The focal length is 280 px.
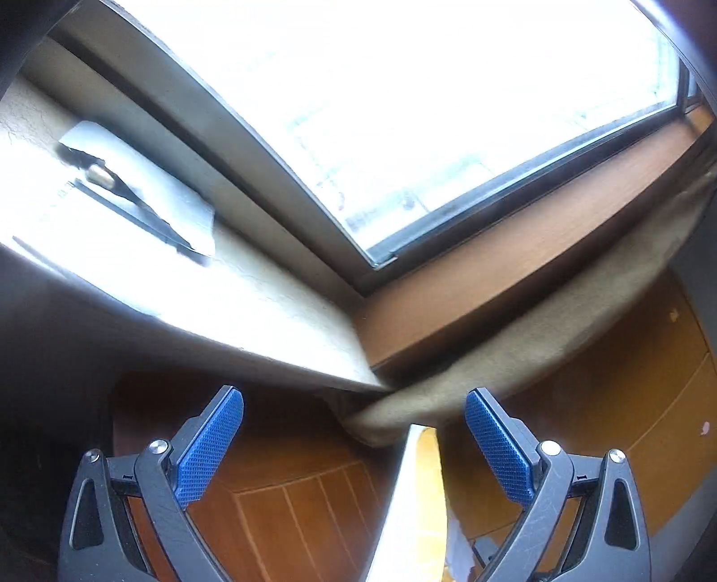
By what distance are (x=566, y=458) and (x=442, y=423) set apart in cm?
37.9

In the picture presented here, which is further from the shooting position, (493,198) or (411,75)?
(493,198)

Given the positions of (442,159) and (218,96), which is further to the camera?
(442,159)

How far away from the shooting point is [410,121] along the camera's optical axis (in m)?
0.335

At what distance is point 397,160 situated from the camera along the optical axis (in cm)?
36.1

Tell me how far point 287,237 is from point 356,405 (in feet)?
0.907

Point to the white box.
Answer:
[406, 502]

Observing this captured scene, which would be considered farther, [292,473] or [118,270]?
[292,473]

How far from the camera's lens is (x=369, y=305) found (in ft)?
1.379

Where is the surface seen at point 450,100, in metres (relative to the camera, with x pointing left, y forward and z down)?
(-0.152, 0.325, -0.331)

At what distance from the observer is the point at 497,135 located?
0.370 m

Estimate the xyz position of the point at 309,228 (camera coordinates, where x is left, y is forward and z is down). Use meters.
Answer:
(0.052, 0.305, -0.093)

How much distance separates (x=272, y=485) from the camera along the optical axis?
0.799 feet

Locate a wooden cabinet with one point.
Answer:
[628,425]

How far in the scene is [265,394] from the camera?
34.8 centimetres

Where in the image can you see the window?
(426, 103)

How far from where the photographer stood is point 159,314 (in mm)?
128

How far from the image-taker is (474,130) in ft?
1.179

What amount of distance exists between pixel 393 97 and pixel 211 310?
366 mm

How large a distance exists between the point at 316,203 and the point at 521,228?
1.067 feet
